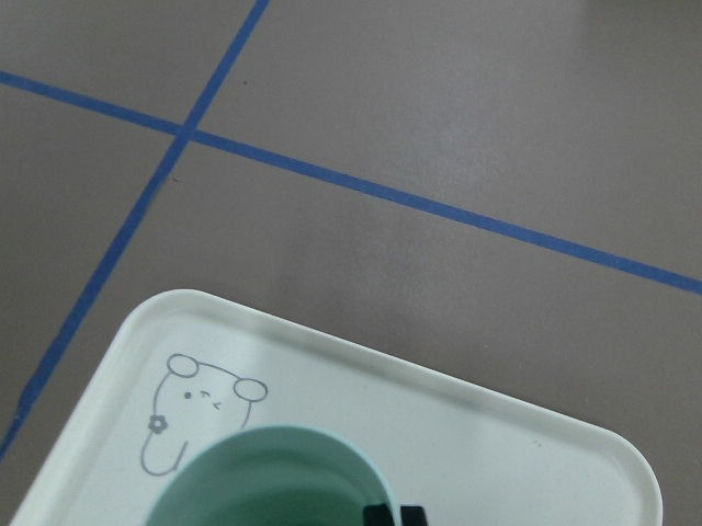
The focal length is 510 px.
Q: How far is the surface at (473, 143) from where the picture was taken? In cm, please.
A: 34cm
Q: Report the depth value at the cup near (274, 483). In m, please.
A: 0.20m
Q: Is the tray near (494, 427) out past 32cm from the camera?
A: no
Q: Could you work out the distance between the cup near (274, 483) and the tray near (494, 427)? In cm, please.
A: 11cm
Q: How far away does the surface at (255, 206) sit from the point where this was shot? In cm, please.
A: 31cm
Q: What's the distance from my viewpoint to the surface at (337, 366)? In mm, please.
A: 264mm
